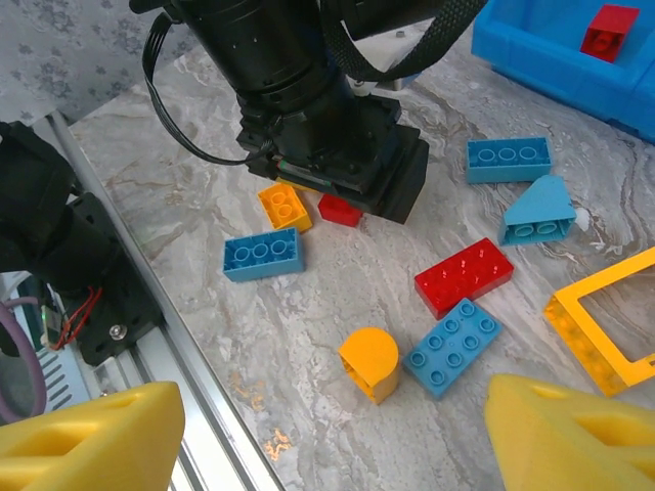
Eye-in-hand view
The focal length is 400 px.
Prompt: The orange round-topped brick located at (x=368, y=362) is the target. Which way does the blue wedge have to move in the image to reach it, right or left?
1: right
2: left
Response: 2

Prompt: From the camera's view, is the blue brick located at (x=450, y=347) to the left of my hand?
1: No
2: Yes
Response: 1

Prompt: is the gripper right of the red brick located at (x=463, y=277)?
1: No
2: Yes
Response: 1

